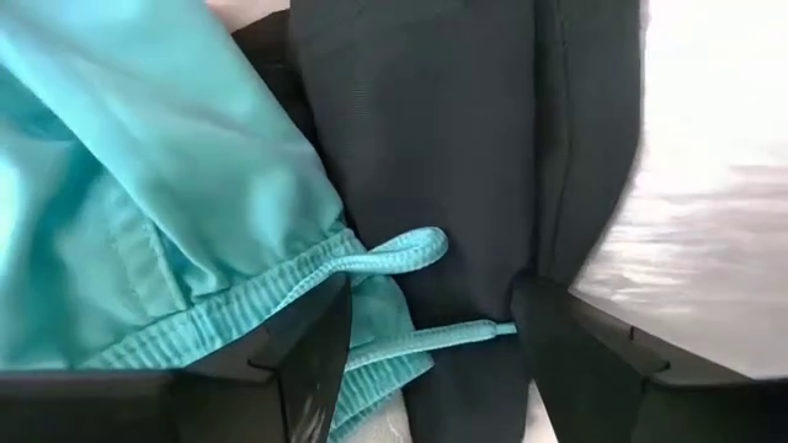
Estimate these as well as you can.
Based on the wrist camera, what up or down move of the end effector aligns it with the teal drawstring seen at <394, 265>?
up 0.9 cm
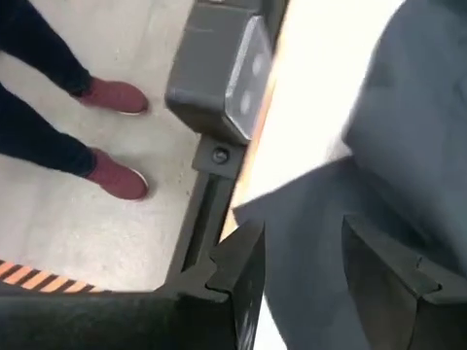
Based on the wrist camera, what up or down move of the end effector aligns it with the grey box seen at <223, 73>?
up 5.0 cm
